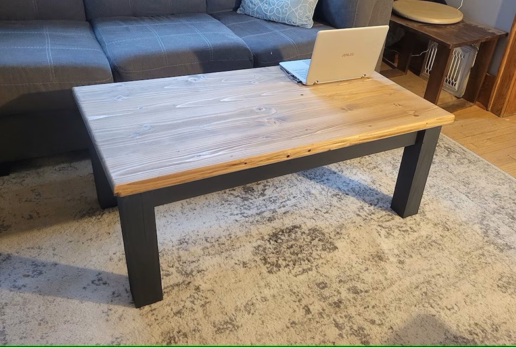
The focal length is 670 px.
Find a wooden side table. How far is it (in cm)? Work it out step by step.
Pixel: (446, 52)
Endpoints: (401, 46), (491, 56)
Apparent size = √((491 - 401)² + (56 - 46)²) = 91 px
Real size ≈ 42.5 cm
Depth = focal length · real size / apparent size = 670 · 42.5 / 91 = 312.9 cm
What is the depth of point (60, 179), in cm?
253.4
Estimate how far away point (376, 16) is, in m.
3.015
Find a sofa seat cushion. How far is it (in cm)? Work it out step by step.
Pixel: (170, 46)
Endpoints: (100, 43), (248, 49)
Apparent size = √((248 - 100)² + (49 - 43)²) = 148 px
Real size ≈ 59.5 cm
Depth = focal length · real size / apparent size = 670 · 59.5 / 148 = 269.4 cm
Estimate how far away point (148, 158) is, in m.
1.853
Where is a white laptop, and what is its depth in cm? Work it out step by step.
Pixel: (339, 55)
Endpoints: (288, 75), (386, 35)
Apparent size = √((386 - 288)² + (75 - 35)²) = 106 px
Real size ≈ 36.0 cm
Depth = focal length · real size / apparent size = 670 · 36.0 / 106 = 227.5 cm
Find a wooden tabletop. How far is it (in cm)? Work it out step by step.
Pixel: (235, 123)
Endpoints: (91, 136), (452, 115)
Apparent size = √((452 - 91)² + (136 - 115)²) = 362 px
Real size ≈ 111.9 cm
Depth = focal length · real size / apparent size = 670 · 111.9 / 362 = 207.1 cm
